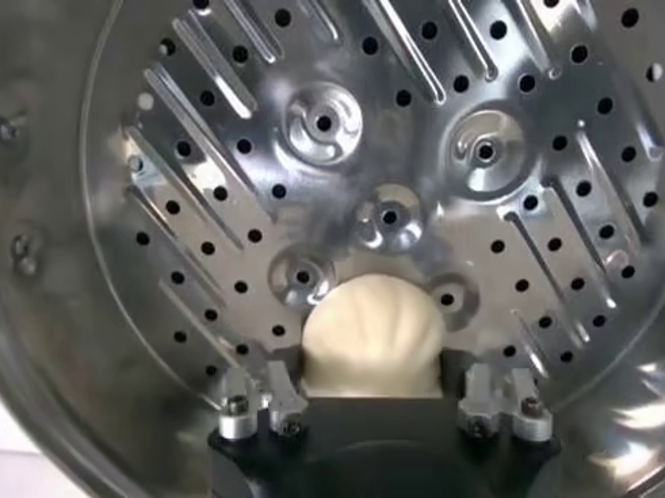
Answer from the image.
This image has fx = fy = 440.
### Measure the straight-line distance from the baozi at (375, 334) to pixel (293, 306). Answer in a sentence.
I get 4.4 cm.

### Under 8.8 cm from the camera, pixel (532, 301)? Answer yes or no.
No.

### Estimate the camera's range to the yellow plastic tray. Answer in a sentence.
No yellow plastic tray in view, so I can't say.

